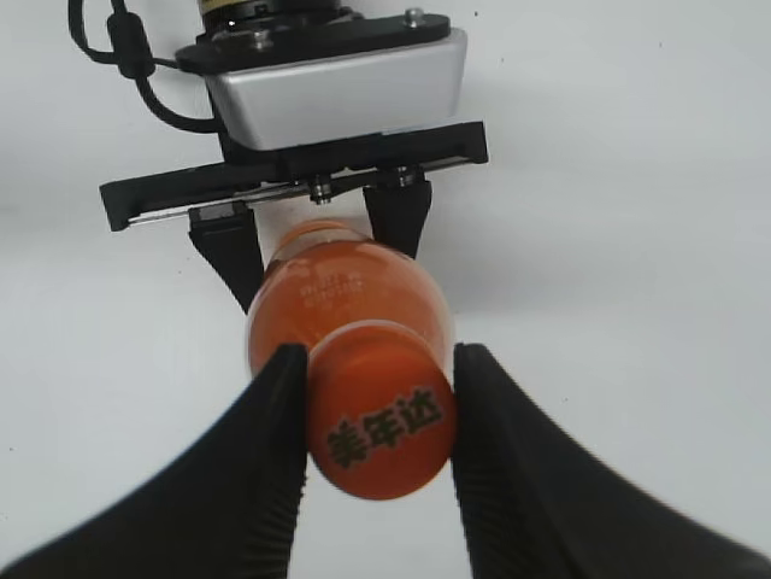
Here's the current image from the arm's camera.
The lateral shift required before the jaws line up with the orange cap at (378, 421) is 1 millimeter to the left.
